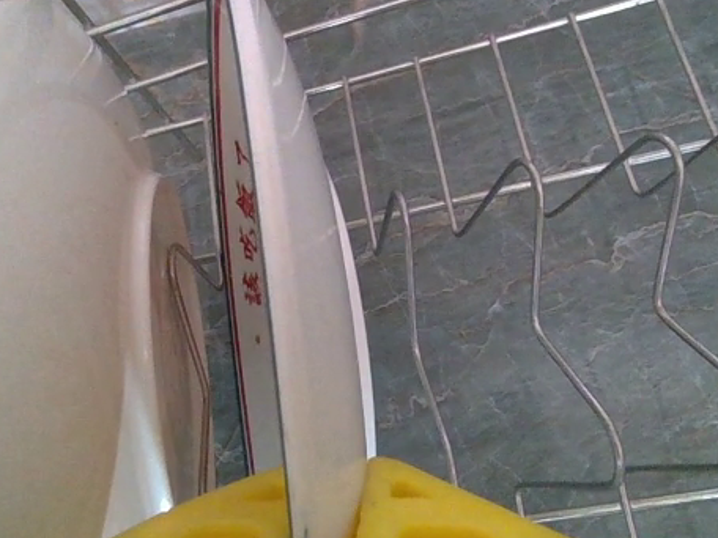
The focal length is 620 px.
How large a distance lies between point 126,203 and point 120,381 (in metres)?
0.041

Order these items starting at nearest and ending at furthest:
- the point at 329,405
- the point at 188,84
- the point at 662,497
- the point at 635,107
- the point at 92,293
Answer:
the point at 329,405
the point at 92,293
the point at 662,497
the point at 635,107
the point at 188,84

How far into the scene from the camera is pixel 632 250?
0.758 ft

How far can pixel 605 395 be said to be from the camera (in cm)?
22.2

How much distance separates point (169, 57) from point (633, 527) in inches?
11.07

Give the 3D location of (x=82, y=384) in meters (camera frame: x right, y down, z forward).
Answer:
(-0.044, 0.018, 0.096)

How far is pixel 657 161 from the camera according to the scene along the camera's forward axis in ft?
0.777

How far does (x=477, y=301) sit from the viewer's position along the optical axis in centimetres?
23.8

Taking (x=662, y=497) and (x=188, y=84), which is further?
(x=188, y=84)

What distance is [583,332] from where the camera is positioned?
8.97 inches

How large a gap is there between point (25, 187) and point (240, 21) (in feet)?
0.142

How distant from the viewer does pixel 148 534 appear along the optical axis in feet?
0.225

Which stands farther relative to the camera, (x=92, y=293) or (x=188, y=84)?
(x=188, y=84)

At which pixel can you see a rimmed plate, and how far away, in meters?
[285, 283], 0.067 meters

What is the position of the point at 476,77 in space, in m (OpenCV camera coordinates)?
(0.049, -0.081, 0.261)

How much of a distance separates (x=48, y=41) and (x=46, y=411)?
0.243 feet

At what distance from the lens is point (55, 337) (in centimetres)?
9.2

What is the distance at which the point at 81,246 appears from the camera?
10.5 centimetres
